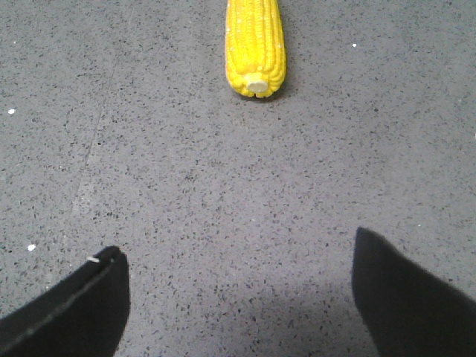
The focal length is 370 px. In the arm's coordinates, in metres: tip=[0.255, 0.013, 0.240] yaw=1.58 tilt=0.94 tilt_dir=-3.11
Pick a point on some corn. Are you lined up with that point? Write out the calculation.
Corn: pixel (254, 44)
Where the gripper would land if lowered vertically: (254, 339)
Gap right in the image ≈ 0.010 m
Gap up in the image ≈ 0.210 m
Image right, in the arm's axes = (cos(yaw), sin(yaw)) = (cos(1.58), sin(1.58)) = (-0.009, 1.000)
Image up, in the arm's axes = (-sin(yaw), cos(yaw)) = (-1.000, -0.009)
Move = gap right * image right + gap up * image up = 0.010 * (-0.009, 1.000) + 0.210 * (-1.000, -0.009) = (-0.210, 0.008) m
New position = tip + move = (0.255, 0.013) + (-0.210, 0.008) = (0.045, 0.021) m
Length of the move = sqrt((-0.210)^2 + 0.008^2) = 0.210 m
Lined up (within 0.02 m)? 0.210 >= 0.02, so no
